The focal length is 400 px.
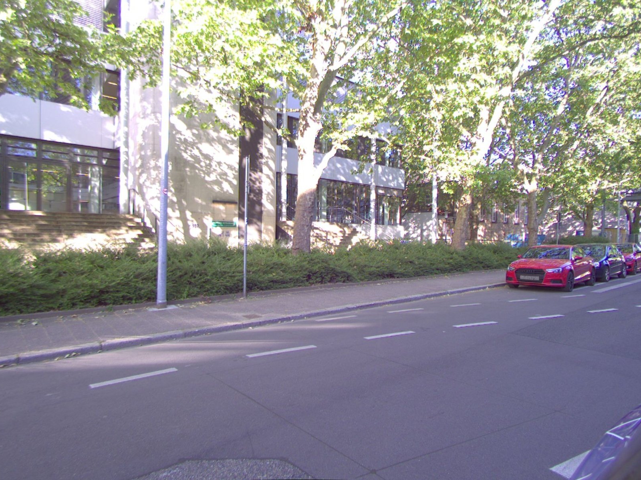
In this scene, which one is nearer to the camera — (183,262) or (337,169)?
(183,262)

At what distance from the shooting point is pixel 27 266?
7258 millimetres

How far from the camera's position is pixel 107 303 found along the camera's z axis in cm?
750

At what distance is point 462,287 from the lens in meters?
12.4

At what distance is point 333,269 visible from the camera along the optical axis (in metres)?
11.5

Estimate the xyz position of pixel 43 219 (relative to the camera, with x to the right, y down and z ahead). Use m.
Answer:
(-9.56, -0.69, 13.25)

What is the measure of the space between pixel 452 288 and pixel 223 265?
6.83 meters

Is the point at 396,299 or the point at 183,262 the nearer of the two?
the point at 183,262

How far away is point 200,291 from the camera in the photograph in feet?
28.8

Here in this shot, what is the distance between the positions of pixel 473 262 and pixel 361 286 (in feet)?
24.2

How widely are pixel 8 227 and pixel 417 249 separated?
14.0 meters

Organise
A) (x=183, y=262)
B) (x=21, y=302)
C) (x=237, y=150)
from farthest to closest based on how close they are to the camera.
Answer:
(x=237, y=150) → (x=183, y=262) → (x=21, y=302)

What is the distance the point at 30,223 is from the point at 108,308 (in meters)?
8.04

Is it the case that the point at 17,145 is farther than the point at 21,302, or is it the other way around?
the point at 17,145

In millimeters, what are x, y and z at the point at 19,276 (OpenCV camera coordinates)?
(-5313, 622, 6764)

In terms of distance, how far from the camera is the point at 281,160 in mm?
21332

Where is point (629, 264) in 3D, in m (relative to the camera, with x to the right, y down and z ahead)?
(13.10, 1.00, 17.62)

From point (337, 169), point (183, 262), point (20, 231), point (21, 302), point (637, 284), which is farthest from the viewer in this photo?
point (337, 169)

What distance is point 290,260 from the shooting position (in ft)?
35.7

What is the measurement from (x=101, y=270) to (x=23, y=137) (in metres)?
13.3

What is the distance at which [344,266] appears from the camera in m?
12.0

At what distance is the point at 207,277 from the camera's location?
9025 mm

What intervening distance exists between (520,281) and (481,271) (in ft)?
12.9
